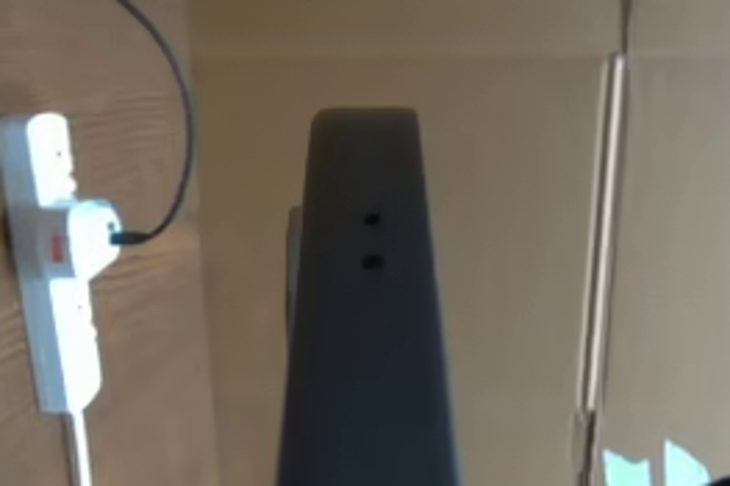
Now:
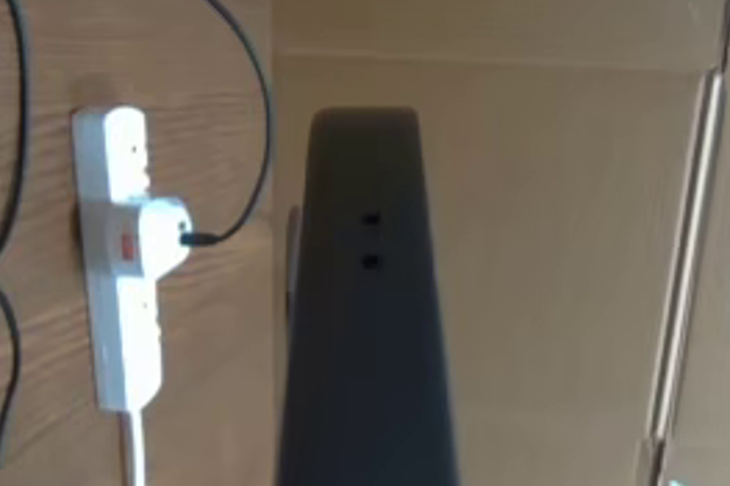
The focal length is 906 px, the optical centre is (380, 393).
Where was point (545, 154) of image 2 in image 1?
[462, 141]
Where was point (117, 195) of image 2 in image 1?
[45, 199]
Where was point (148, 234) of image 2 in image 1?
[78, 236]
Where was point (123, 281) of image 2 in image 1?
[56, 284]
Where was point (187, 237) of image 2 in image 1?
[117, 237]
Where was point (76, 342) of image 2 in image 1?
[12, 347]
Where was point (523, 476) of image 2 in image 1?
[462, 456]
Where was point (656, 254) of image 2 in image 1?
[574, 232]
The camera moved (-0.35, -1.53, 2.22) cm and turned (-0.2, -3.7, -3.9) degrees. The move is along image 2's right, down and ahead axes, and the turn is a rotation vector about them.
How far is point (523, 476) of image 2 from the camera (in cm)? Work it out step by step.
Match in image 1: (462, 456)
Lens distortion: small
With the camera's turn undone = (462, 456) rotated by (0.2, 3.7, 3.9) degrees = (517, 461)
Disparity in y = 461 - 476 = -15 px
Pixels from centre = 461 - 393 = 68 px
Depth = (focal length * move down - pixels from centre * move ahead) / disparity = (906 * (-1.53) - 68 * 2.22) / (-15) = (-1386.18 - 150.96) / (-15) = -1537.14 / (-15) = 102.5 cm
